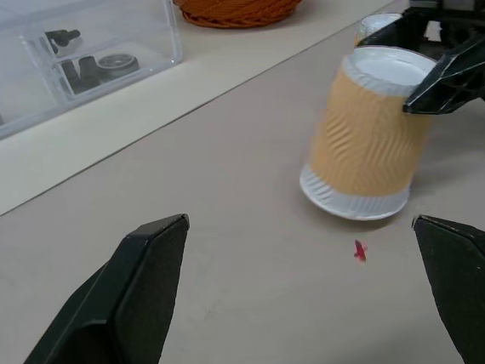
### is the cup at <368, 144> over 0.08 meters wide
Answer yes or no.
No.

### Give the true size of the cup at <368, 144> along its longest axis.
0.105 meters.

